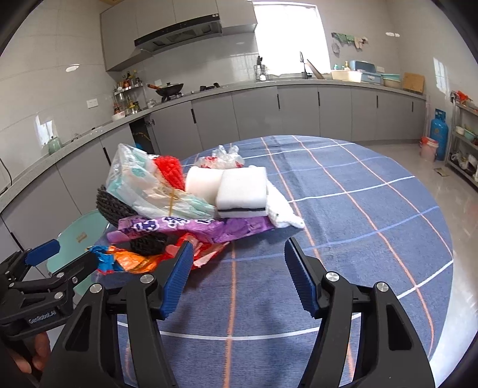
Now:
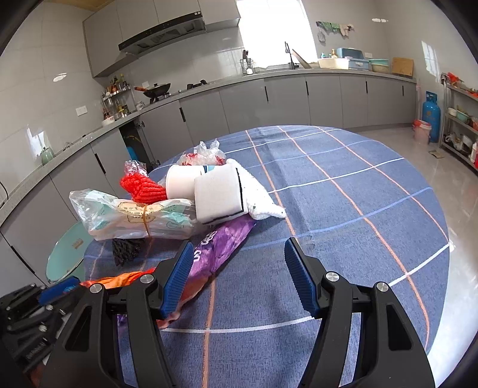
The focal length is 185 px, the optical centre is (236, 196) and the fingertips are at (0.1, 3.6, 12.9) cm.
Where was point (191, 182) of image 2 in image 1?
[212, 185]
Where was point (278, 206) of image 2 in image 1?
[297, 217]
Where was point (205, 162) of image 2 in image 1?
[224, 166]
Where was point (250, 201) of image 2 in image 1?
[272, 209]
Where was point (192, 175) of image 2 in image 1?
[212, 178]
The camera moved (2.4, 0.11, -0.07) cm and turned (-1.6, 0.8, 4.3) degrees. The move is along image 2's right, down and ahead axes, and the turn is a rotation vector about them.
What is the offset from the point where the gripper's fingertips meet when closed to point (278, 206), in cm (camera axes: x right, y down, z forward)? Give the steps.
Match in image 1: (297, 217)
Lens distortion: too large to triangulate
Depth ≈ 21.6 cm
Right of the camera ≈ 5.0 cm
Down from the camera ≈ 1.3 cm
From the fingertips = (right, down, depth) - fingertips = (5.0, 1.3, 21.6) - (0.1, 3.6, 12.9) = (4.9, -2.3, 8.7) cm
Between the fingers? no
